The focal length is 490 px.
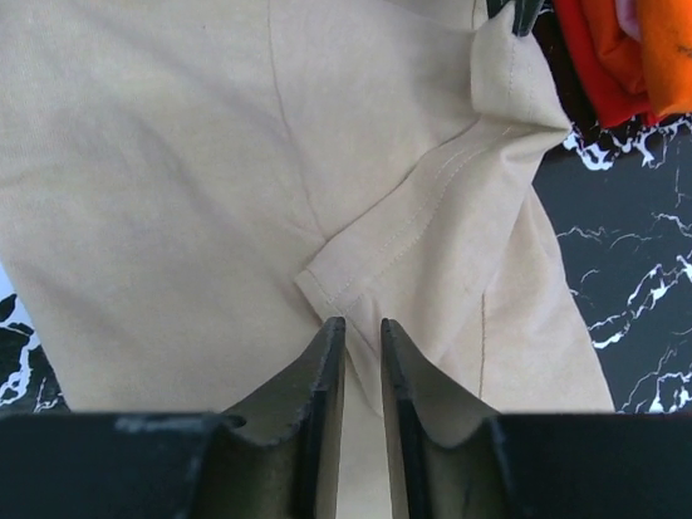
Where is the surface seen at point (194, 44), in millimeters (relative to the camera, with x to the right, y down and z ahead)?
(-52, -73, 171)

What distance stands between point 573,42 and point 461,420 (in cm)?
27.3

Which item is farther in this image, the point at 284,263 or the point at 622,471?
the point at 284,263

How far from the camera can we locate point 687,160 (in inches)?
12.81

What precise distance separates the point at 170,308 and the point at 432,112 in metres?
0.129

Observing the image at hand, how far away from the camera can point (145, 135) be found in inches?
6.29

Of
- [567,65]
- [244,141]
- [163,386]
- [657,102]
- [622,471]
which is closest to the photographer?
[622,471]

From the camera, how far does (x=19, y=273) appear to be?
0.473ft

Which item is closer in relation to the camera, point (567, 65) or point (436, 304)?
point (436, 304)

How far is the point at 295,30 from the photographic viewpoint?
18.6 centimetres

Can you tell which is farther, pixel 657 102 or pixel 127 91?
pixel 657 102

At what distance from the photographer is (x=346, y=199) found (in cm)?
18.7

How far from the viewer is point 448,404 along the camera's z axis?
0.273 feet

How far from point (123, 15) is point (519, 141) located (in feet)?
0.461

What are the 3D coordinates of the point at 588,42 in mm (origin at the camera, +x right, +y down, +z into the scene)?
(137, -123, 271)

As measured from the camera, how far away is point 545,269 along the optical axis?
0.740ft

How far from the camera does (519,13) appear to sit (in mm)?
149

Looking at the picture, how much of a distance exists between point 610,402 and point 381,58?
0.197 metres

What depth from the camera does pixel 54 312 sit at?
0.146 metres

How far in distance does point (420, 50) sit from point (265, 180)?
0.297 ft

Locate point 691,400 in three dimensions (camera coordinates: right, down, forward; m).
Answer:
(0.213, 0.087, 0.290)

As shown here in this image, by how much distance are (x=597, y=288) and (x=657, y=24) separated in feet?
0.429

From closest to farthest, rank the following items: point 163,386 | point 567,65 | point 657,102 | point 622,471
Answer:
point 622,471, point 163,386, point 657,102, point 567,65
